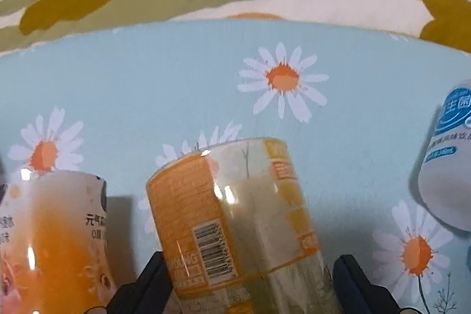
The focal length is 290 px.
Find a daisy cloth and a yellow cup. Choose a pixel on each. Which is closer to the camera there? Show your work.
Daisy cloth: at (185, 74), depth ≈ 15.9 cm
Yellow cup: at (244, 252), depth ≈ 8.4 cm
Compare the depths: 8.4 < 15.9
Closer: yellow cup
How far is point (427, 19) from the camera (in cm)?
31.1
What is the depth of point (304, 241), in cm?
9.3
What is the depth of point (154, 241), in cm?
13.7
